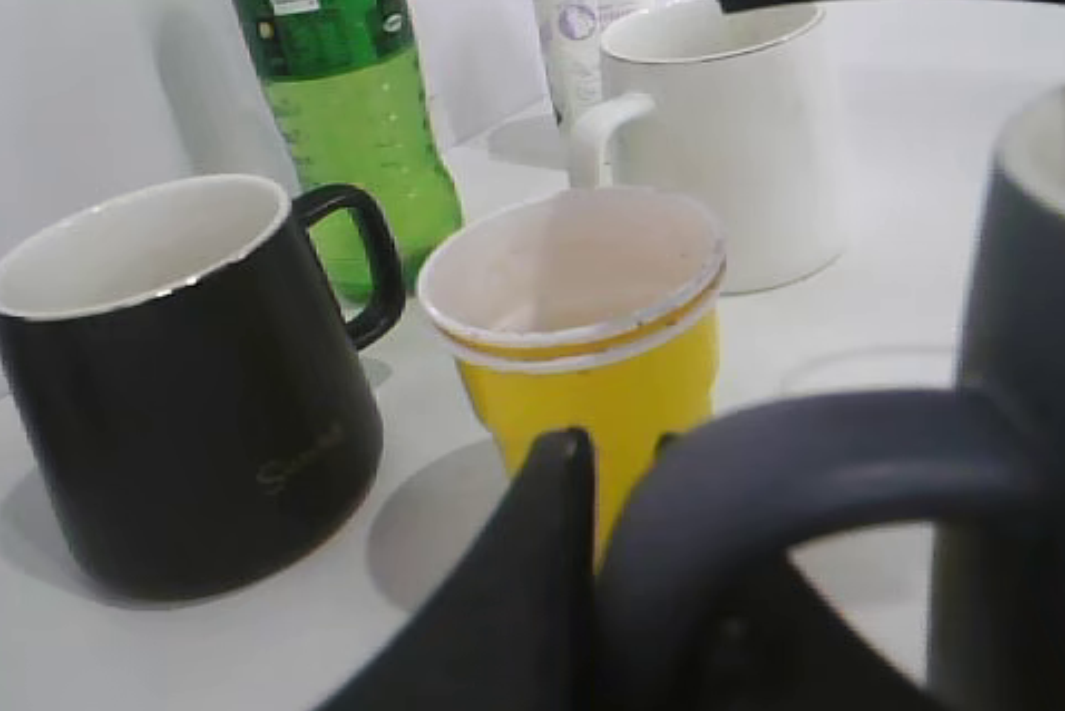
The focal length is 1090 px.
[INFO] the black mug at (170, 375) physical width (centimeters): 11.5
[INFO] the white mug at (727, 132) camera distance (centimeters): 37.5
[INFO] closer to viewer the black mug at (170, 375) vs the yellow cup at (584, 333): yellow cup
